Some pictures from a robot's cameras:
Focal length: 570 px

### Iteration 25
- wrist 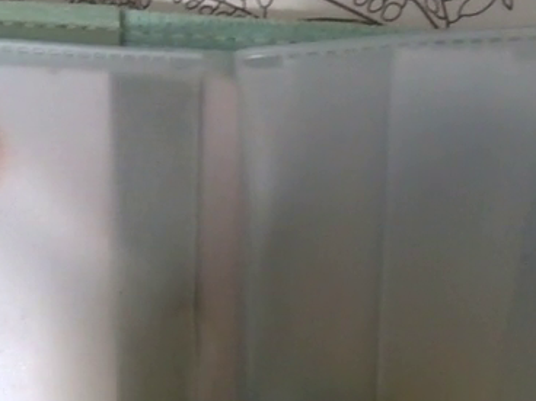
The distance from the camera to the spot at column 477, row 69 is 7.6 centimetres.
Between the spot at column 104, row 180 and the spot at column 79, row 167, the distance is 0.4 centimetres.
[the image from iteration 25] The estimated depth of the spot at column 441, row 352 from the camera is 8.4 centimetres.
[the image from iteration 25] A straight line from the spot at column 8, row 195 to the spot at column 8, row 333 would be 2.3 centimetres long.

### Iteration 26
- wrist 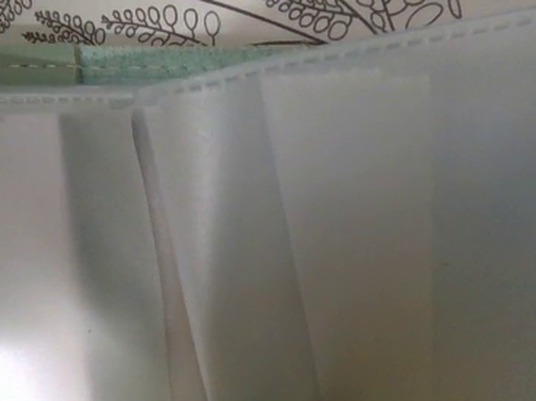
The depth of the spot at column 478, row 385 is 7.8 centimetres.
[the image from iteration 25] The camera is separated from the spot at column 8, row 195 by 8.3 centimetres.
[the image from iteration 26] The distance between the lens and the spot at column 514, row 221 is 7.3 centimetres.
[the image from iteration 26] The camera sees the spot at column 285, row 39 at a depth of 8.1 centimetres.
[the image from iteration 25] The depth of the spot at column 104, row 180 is 8.2 centimetres.
